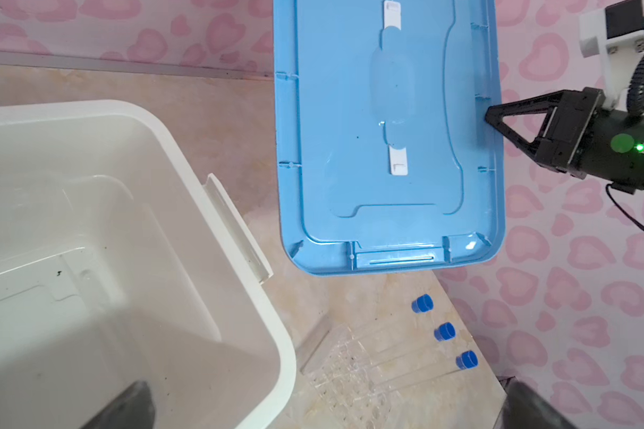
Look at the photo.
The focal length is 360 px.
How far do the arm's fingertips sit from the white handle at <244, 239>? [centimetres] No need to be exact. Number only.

20

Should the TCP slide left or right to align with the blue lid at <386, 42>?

right

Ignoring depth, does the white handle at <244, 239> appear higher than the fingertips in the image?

yes

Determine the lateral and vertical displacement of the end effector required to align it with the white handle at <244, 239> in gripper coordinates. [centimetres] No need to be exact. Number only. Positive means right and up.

-6, -7

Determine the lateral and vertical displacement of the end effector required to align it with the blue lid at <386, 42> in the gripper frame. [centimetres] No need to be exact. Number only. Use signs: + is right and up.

7, 6

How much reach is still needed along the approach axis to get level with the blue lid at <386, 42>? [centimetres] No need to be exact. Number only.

32

